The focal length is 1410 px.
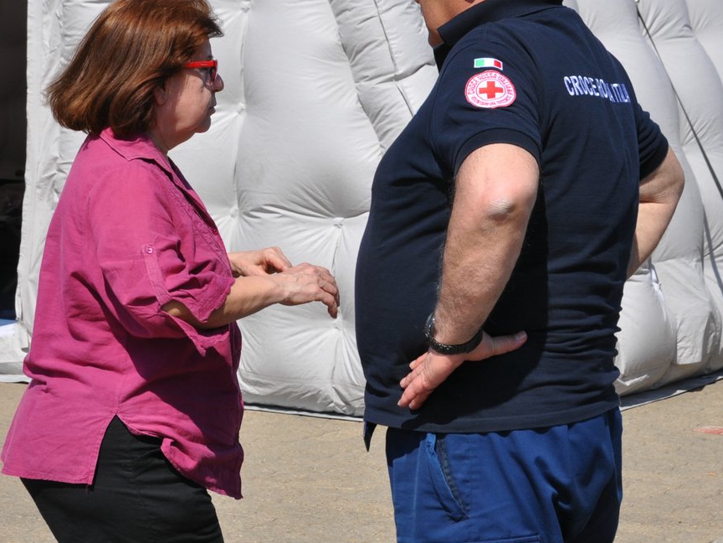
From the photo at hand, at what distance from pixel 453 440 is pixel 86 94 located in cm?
96

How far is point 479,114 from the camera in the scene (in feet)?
7.79

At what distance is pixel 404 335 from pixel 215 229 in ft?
1.48

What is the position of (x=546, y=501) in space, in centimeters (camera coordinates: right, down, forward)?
(32, 40, 249)

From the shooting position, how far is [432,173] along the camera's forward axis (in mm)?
2479

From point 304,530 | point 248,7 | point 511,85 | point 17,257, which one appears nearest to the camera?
point 511,85

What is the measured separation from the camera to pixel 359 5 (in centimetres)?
583

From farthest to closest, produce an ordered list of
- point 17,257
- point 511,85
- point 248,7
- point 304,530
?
1. point 17,257
2. point 248,7
3. point 304,530
4. point 511,85

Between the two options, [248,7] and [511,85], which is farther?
[248,7]

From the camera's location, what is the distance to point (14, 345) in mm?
6648

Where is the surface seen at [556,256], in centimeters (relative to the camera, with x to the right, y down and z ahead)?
(34, -3, 251)

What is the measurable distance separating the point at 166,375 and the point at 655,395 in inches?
179

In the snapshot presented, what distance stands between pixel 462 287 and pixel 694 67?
5.14 meters

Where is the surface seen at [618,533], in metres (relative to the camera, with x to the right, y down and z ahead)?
(0.86, 0.87, 4.82)

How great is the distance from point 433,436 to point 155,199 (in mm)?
665

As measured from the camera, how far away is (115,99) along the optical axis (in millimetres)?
2649

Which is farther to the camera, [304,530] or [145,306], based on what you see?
[304,530]

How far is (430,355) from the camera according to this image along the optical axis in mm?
2487

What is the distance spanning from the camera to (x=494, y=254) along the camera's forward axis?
7.75 ft

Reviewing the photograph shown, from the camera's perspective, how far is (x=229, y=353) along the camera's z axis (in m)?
2.70

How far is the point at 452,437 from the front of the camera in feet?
8.23

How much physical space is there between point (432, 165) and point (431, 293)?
233 mm

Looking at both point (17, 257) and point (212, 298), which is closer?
point (212, 298)
